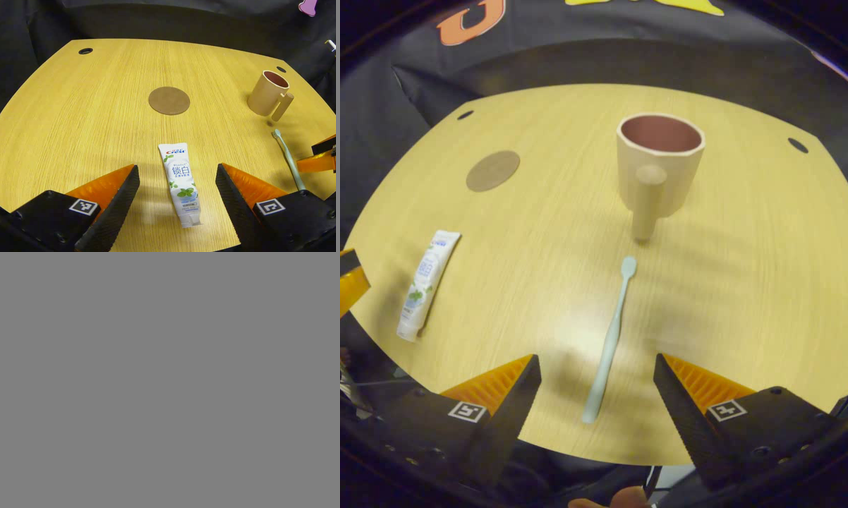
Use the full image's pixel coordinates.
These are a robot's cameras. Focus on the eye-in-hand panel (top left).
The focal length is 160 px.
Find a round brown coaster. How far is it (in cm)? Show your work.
Location: (169, 100)
Edges: (148, 95), (189, 106)
Apparent size = √((189 − 148)² + (106 − 95)²) = 42 px
Real size ≈ 9.0 cm
Distance = focal length × real size / apparent size = 160 × 9.0 / 42 = 34.3 cm
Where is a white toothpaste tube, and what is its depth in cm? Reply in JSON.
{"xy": [181, 183], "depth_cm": 19.3}
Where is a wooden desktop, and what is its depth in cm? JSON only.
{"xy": [86, 111], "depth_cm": 28.0}
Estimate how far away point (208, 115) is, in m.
0.330
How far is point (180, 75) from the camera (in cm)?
42.4
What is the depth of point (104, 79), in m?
0.361
